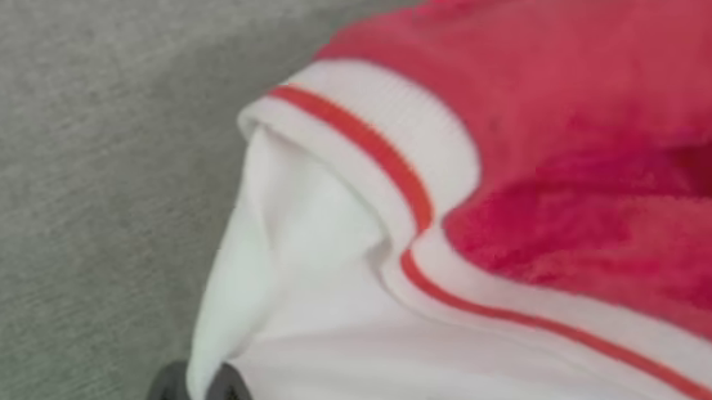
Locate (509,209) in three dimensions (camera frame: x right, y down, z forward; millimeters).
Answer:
(33, 3, 151)

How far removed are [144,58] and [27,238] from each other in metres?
0.05

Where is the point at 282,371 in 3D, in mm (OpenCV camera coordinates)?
(-13, 32, 117)

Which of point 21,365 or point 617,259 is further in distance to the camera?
point 617,259

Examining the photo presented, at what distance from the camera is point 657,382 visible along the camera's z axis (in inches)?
5.34

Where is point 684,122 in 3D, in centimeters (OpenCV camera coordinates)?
(7.0, -1.5, 16.1)

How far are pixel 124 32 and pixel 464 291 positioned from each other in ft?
0.30

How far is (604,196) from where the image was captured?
6.26 inches

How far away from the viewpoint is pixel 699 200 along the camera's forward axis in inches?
6.46

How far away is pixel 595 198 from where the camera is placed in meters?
0.16

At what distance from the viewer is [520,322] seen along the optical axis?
0.14 meters

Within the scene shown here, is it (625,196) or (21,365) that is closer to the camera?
(21,365)

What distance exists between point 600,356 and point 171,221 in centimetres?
9.1

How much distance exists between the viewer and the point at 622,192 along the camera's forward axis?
0.534ft

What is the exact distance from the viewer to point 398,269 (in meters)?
0.13

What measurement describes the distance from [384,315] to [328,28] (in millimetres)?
69

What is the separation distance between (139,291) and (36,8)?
66 millimetres

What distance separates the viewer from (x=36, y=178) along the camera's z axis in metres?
0.12

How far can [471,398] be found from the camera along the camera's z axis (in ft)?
0.41

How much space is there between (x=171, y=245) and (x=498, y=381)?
0.07 m
